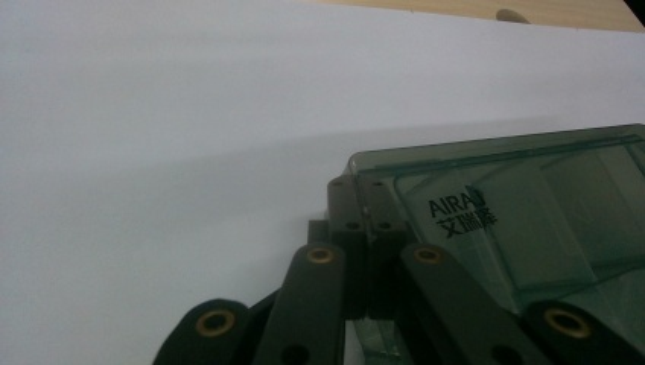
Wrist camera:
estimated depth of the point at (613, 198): 16.5 centimeters.
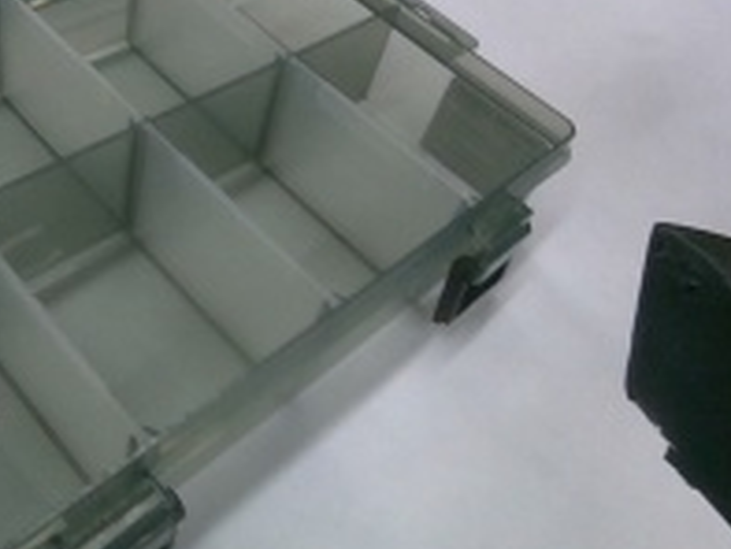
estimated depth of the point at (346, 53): 23.2 centimeters.
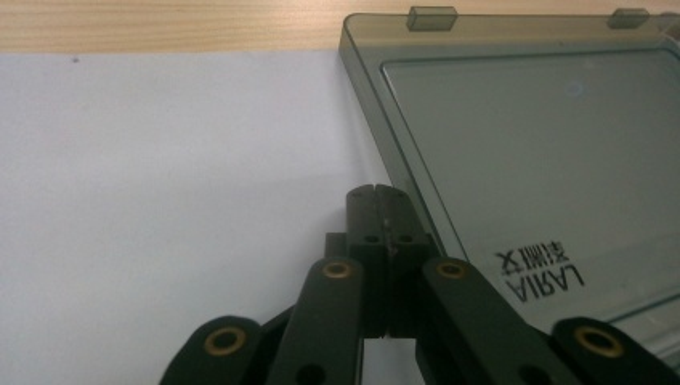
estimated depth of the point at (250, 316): 9.4 centimeters.
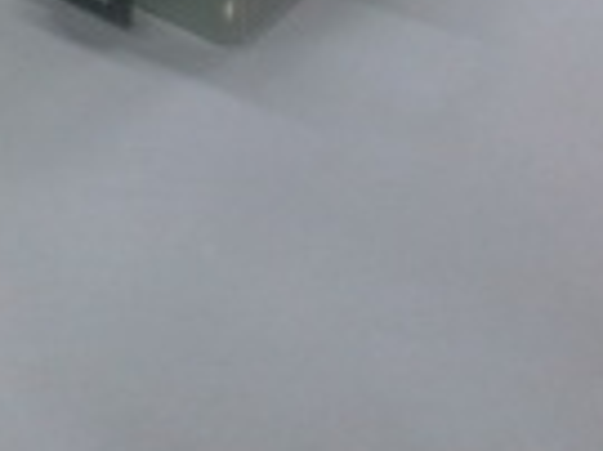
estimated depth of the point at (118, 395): 16.3 centimeters.
